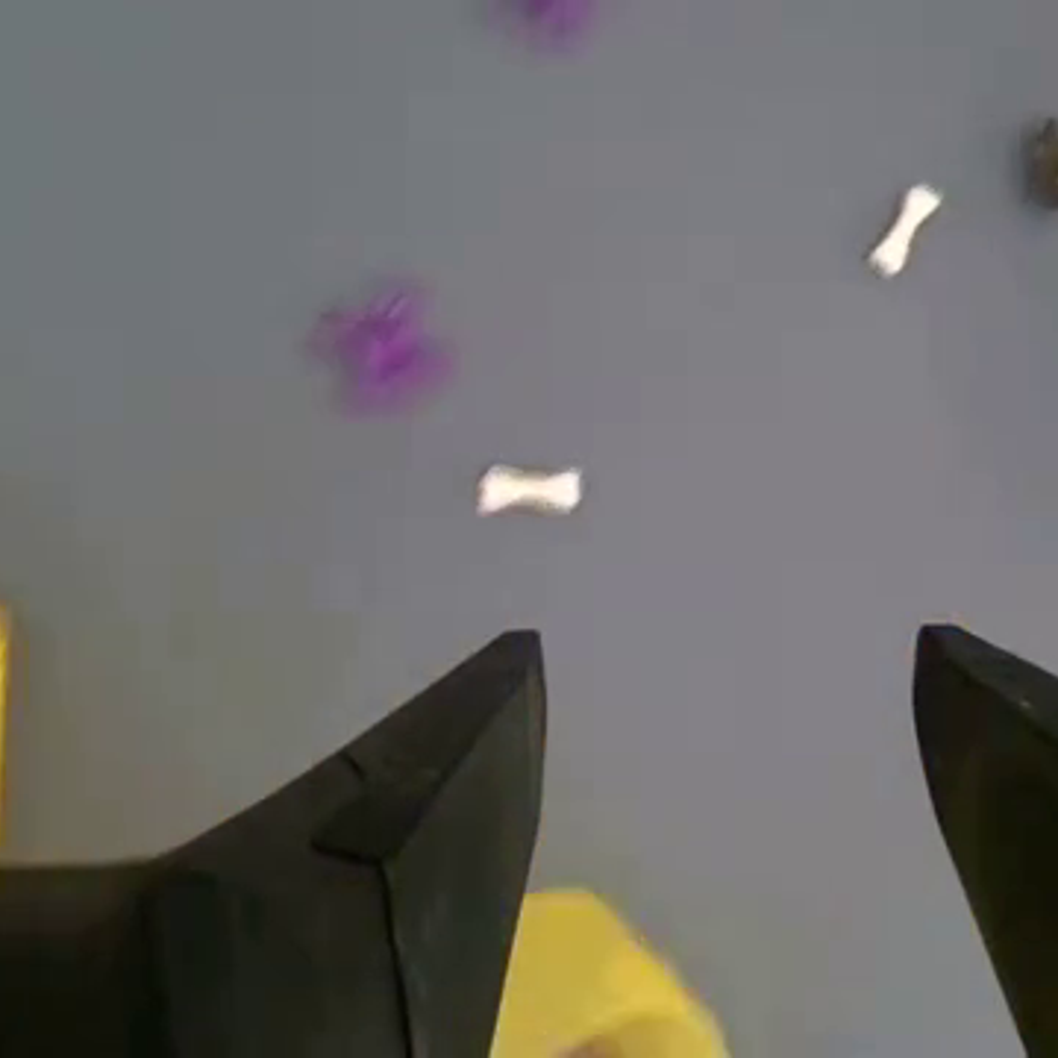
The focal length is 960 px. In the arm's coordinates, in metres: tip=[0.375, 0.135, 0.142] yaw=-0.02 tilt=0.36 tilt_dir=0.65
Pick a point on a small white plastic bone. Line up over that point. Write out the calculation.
Small white plastic bone: pixel (512, 489)
Spot straight below the gripper: (520, 525)
Offset right in the picture ~ -0.002 m
Offset up in the picture ~ 0.009 m
Picture right, in the arm's axes = (cos(yaw), sin(yaw)) = (cos(-0.02), sin(-0.02)) = (1.000, -0.020)
Picture up, in the arm's axes = (-sin(yaw), cos(yaw)) = (0.020, 1.000)
Move = offset right * picture right + offset up * picture up = -0.002 * (1.000, -0.020) + 0.009 * (0.020, 1.000) = (-0.002, 0.009) m
Goal = tip + move = (0.375, 0.135) + (-0.002, 0.009) = (0.373, 0.144) m
Distance to move = sqrt((-0.002)**2 + 0.009**2) = 0.009 m
Lined up before moving (within 0.02 m)? 0.009 < 0.02, so yes
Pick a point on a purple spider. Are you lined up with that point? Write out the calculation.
Purple spider: pixel (383, 348)
Spot straight below the gripper: (520, 525)
Offset right in the picture ~ -0.033 m
Offset up in the picture ~ 0.044 m
Picture right, in the arm's axes = (cos(yaw), sin(yaw)) = (cos(-0.02), sin(-0.02)) = (1.000, -0.020)
Picture up, in the arm's axes = (-sin(yaw), cos(yaw)) = (0.020, 1.000)
Move = offset right * picture right + offset up * picture up = -0.033 * (1.000, -0.020) + 0.044 * (0.020, 1.000) = (-0.032, 0.045) m
Goal = tip + move = (0.375, 0.135) + (-0.032, 0.045) = (0.343, 0.180) m
Distance to move = sqrt((-0.032)**2 + 0.045**2) = 0.055 m
Lined up (within 0.02 m)? 0.055 >= 0.02, so no
